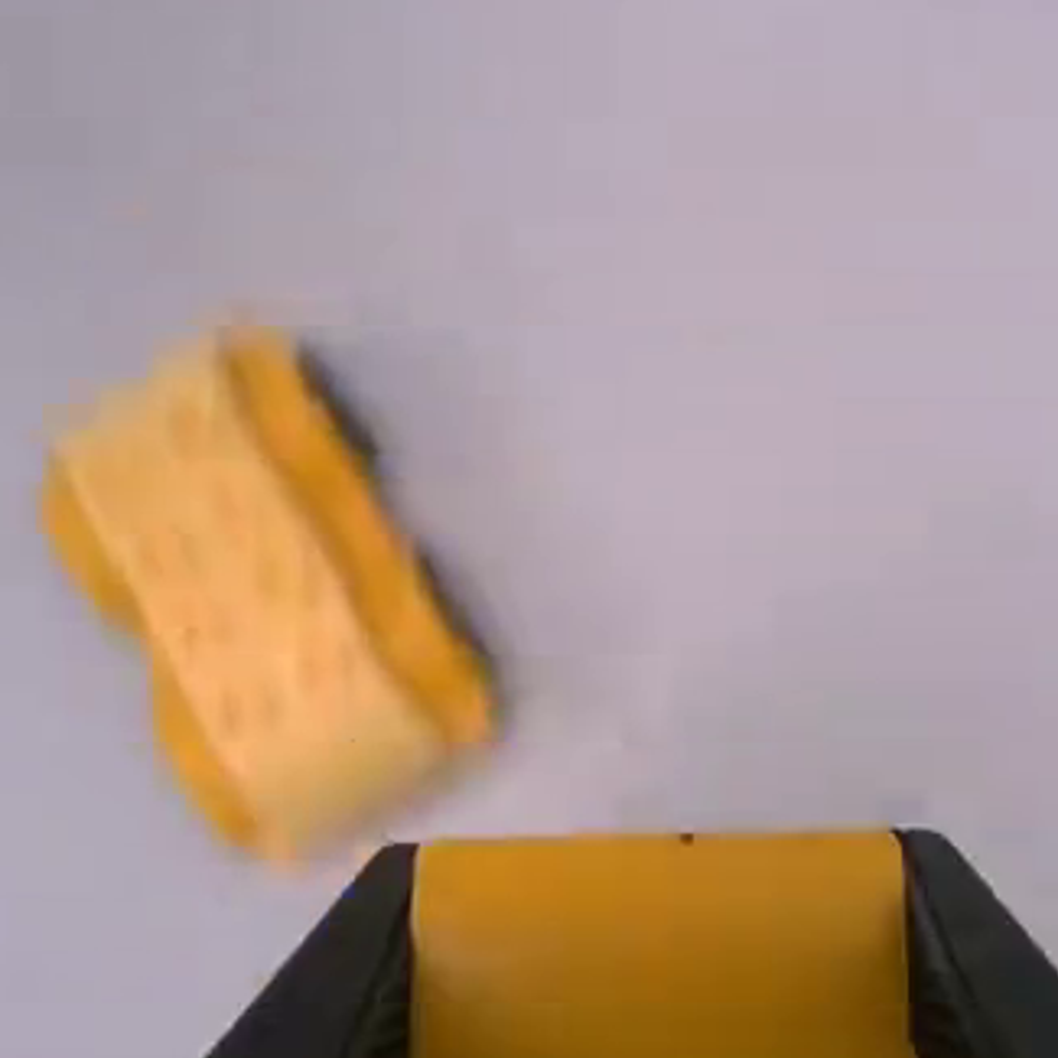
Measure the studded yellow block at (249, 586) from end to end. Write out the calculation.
Real size ≈ 8.9 cm
Opposite edges: (132, 388), (379, 805)
Size in pixels = √((379 − 132)² + (805 − 388)²) = 485 px
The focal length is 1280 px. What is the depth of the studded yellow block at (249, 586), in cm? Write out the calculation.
Distance = focal length × real size ÷ size in pixels = 1280 × 8.9 ÷ 485 = 23.5 cm
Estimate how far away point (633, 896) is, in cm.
8.2
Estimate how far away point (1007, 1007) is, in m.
0.068
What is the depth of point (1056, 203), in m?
0.281
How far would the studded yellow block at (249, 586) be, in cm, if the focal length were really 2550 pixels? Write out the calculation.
Distance = focal length × real size ÷ size in pixels = 2550 × 8.9 ÷ 485 = 46.8 cm
